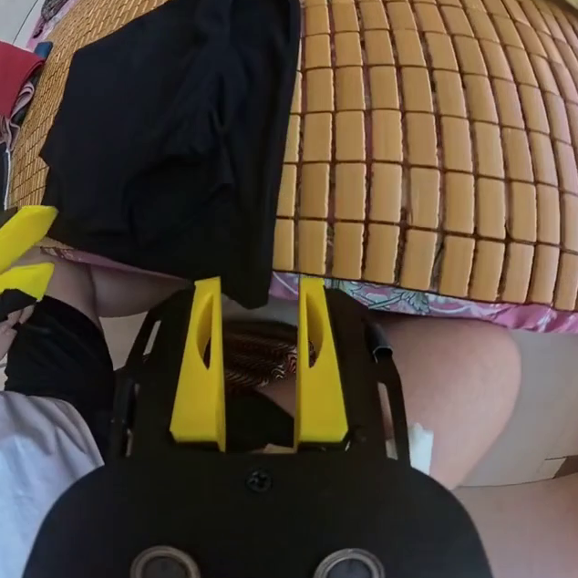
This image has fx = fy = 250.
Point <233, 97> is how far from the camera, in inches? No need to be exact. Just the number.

7

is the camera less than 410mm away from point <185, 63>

Yes

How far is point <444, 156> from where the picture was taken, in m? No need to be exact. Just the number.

0.13

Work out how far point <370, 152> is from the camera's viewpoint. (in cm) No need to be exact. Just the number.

15

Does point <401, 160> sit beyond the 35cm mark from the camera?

No

